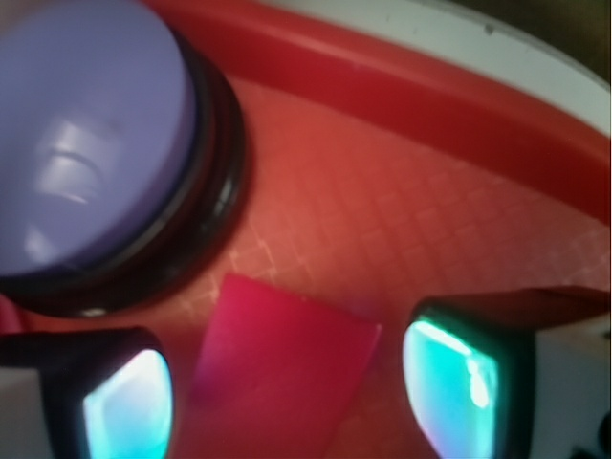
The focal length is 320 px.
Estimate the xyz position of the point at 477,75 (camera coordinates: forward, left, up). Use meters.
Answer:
(0.079, -0.049, 0.042)

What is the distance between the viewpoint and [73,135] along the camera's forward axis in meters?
0.060

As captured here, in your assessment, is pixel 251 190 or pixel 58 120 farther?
pixel 251 190

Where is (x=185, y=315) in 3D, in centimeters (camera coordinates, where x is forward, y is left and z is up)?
(8.5, 2.9, -2.2)

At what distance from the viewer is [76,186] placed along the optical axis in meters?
0.058

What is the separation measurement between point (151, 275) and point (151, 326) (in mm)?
20

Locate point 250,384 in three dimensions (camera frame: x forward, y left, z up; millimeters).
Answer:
(62, 8, -30)

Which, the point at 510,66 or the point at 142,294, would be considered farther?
the point at 510,66

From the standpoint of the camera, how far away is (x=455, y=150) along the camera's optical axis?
0.090 meters

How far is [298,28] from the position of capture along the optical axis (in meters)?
0.084

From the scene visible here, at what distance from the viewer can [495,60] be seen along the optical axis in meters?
0.103

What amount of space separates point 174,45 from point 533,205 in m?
0.104

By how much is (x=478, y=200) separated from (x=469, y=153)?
0.014m

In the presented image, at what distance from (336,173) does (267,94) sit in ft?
0.112

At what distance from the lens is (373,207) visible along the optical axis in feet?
0.292

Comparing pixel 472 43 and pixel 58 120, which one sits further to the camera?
pixel 472 43

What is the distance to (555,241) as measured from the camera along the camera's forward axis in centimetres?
8.5

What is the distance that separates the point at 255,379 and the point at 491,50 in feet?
0.424

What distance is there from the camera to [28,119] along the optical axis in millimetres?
60

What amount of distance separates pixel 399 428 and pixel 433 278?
0.129 feet

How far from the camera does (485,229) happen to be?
0.087 m
